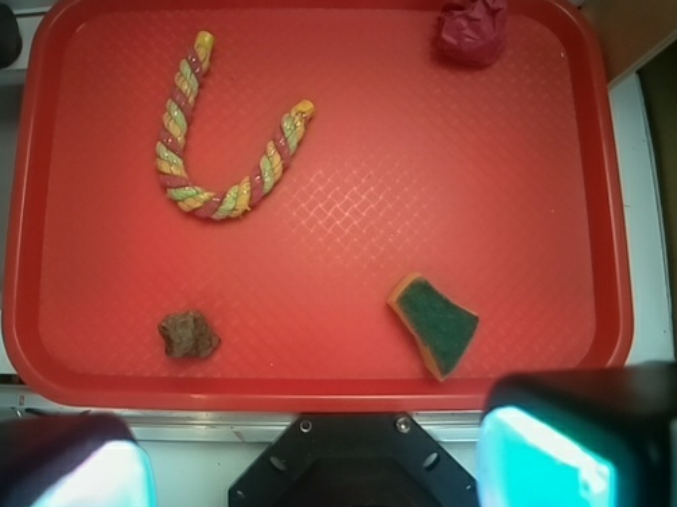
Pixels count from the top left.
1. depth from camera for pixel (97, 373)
27.3 cm
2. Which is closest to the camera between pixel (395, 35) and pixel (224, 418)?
pixel (224, 418)
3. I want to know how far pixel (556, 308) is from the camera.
29.5 cm
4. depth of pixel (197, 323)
25.9 cm
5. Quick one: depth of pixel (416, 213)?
29.7 cm
